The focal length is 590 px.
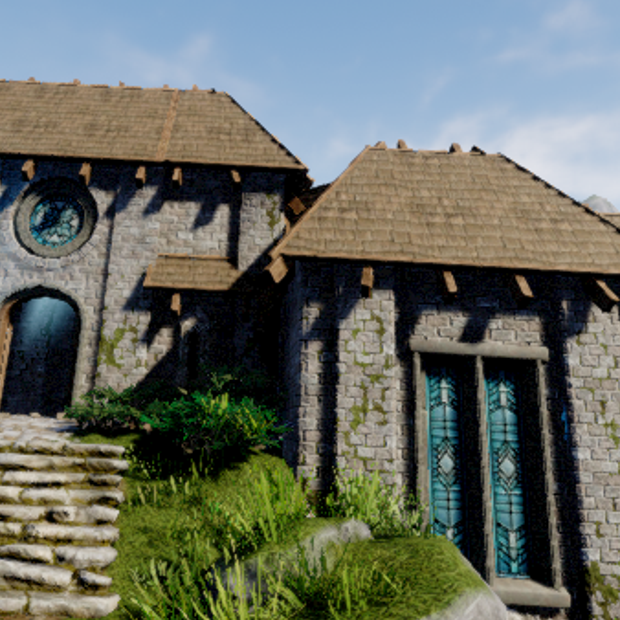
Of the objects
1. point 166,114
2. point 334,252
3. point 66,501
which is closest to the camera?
point 66,501

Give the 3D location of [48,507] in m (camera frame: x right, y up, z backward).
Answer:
(-3.60, -2.68, -7.85)

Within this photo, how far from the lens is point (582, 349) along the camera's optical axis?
35.1 feet

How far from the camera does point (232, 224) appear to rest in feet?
44.7

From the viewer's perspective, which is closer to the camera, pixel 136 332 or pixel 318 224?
pixel 318 224

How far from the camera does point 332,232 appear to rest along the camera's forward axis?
1061cm

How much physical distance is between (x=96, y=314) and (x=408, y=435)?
7.08 metres

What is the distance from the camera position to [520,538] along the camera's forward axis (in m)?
10.3

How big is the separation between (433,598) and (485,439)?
543cm

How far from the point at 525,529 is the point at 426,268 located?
176 inches

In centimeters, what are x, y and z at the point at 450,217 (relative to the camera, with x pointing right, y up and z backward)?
(255, 178, -1135)

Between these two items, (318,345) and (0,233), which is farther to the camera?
(0,233)

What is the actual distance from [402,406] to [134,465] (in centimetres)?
449

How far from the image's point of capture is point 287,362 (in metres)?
12.4

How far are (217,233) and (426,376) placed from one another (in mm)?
5850

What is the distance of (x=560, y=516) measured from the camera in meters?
10.3

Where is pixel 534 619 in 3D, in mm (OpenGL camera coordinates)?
(3305, -4627, -9884)

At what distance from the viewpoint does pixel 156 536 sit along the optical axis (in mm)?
8003

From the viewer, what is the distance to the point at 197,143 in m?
13.9

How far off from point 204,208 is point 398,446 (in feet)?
23.0

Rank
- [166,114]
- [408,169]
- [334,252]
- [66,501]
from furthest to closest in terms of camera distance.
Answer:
[166,114] → [408,169] → [334,252] → [66,501]

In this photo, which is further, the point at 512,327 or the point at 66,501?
the point at 512,327

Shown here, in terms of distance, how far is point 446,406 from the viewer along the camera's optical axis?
10543mm
